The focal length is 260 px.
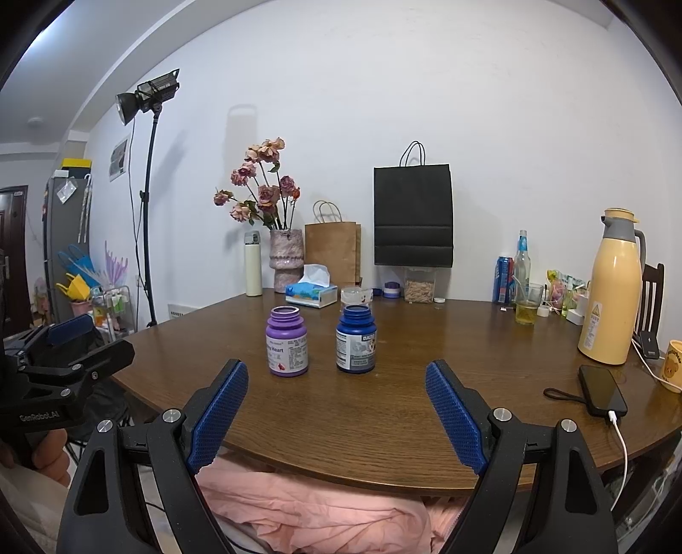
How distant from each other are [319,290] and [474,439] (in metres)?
0.708

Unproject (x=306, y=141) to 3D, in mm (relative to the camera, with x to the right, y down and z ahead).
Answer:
(-124, -607, 943)

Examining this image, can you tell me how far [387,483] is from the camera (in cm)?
18.5

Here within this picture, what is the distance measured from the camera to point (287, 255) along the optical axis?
0.935 metres

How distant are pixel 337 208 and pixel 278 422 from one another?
83.0cm

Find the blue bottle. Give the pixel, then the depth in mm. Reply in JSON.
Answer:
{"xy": [356, 340], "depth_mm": 381}

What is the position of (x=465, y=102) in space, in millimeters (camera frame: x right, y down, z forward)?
(487, -712, 718)

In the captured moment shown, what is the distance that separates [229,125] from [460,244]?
1196 millimetres

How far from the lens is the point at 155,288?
141.5 centimetres

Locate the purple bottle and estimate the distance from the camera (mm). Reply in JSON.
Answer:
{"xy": [287, 347], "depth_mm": 368}

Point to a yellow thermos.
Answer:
[612, 290]

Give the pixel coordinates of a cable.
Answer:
(624,452)

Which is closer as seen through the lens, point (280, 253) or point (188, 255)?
point (280, 253)

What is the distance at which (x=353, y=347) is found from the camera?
15.07 inches

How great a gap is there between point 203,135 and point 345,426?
1486 mm

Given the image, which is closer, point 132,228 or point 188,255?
point 188,255

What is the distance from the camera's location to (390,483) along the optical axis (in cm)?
18.4

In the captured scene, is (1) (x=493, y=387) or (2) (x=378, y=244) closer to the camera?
(1) (x=493, y=387)

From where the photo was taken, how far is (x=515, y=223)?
761 millimetres

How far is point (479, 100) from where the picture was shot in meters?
0.696

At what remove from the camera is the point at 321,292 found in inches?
30.12
